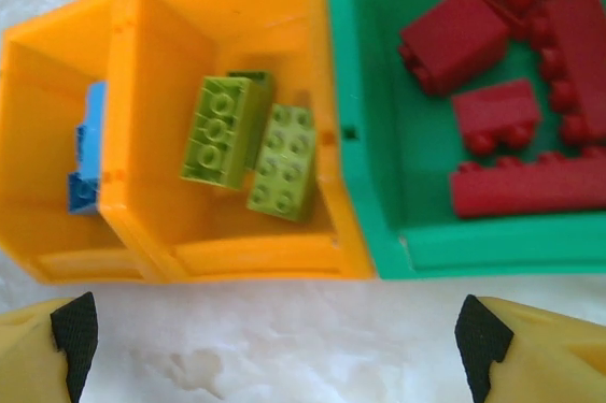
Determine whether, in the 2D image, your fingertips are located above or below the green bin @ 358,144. Below.
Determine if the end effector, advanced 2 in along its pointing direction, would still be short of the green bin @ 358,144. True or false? True.
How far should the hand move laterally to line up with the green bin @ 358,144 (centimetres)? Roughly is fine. right 3
